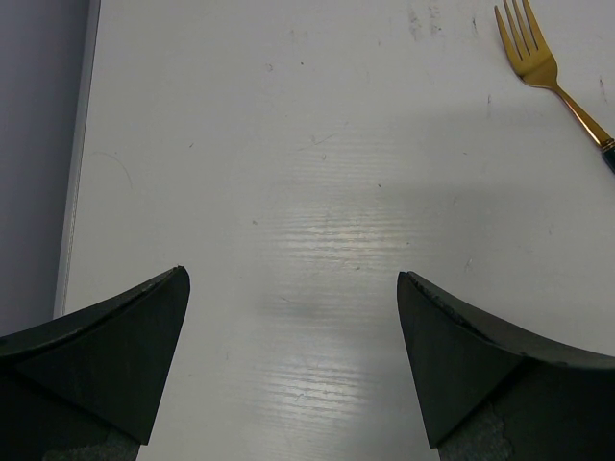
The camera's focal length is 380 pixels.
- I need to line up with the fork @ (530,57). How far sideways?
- Maybe 144 mm right.
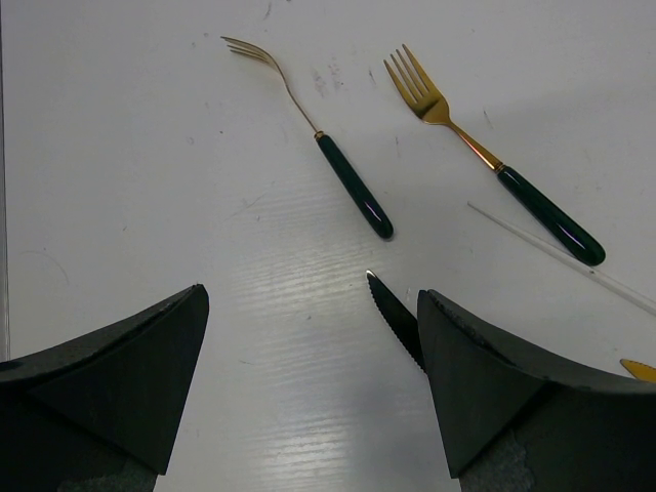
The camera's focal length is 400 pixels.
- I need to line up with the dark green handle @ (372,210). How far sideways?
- Maybe 35 mm right.
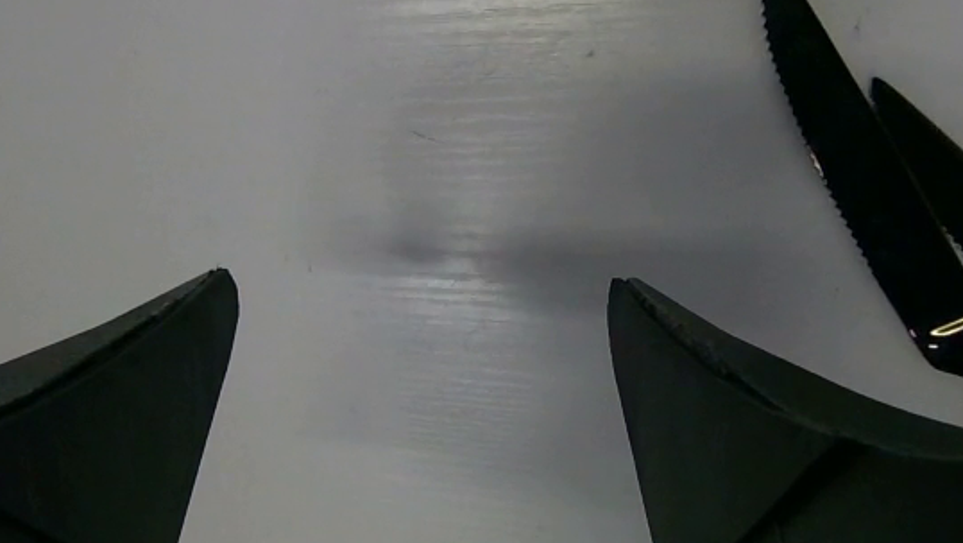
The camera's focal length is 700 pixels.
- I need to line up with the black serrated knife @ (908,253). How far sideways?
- Maybe 126 mm right.
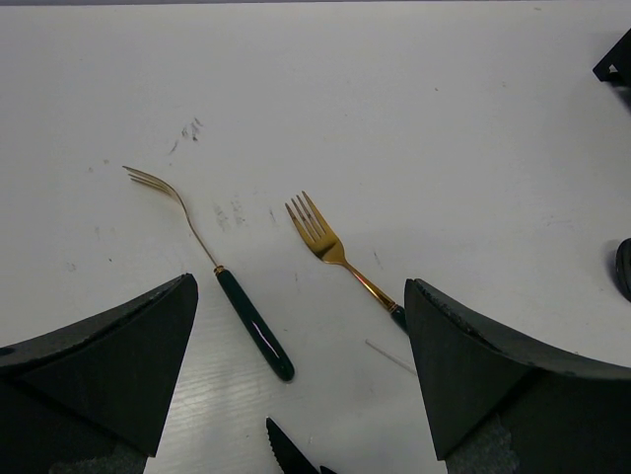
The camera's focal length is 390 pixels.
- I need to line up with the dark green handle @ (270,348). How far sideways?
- Maybe 22 mm left.
